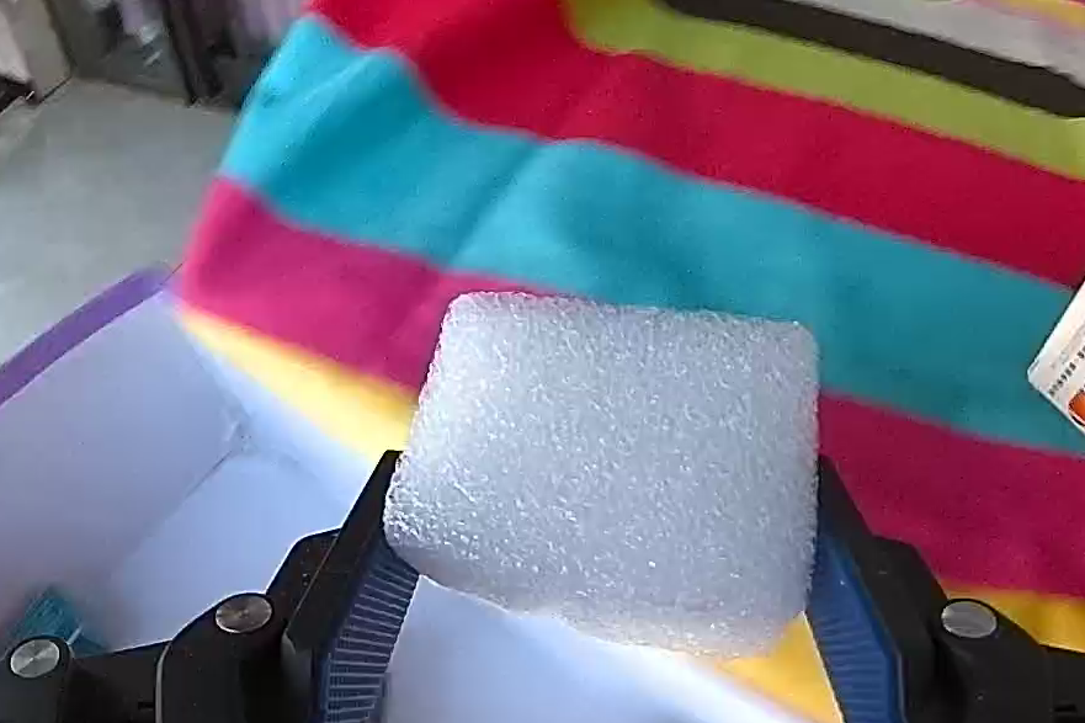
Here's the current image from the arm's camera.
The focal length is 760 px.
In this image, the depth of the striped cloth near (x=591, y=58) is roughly 280mm.
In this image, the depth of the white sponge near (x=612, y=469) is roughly 103mm.
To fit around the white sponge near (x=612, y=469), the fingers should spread 59mm.
